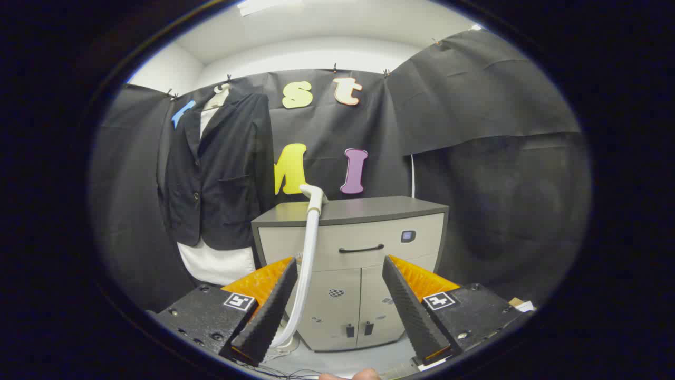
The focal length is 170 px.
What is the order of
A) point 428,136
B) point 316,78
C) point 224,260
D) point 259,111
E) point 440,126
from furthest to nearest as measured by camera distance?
point 316,78 → point 428,136 → point 440,126 → point 259,111 → point 224,260

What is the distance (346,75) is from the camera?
0.945 m

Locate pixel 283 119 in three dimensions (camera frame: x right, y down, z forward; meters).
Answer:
(-0.363, -0.515, 0.915)

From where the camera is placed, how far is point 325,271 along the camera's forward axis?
0.409 metres

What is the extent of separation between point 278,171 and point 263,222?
0.600m

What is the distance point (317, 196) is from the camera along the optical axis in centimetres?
45.6

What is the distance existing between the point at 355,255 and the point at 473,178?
0.621 metres

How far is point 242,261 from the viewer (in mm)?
414

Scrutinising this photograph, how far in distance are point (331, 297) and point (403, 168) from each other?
3.027 feet

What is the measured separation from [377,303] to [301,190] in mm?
535

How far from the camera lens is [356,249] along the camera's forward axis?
1.349ft

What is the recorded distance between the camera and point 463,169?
0.628 m

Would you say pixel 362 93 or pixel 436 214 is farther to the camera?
pixel 362 93

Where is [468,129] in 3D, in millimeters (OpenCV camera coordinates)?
(514, -296, 498)

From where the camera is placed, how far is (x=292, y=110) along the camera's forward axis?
0.921 meters

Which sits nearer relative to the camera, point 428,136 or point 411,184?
point 428,136

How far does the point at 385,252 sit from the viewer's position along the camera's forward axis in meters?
0.431
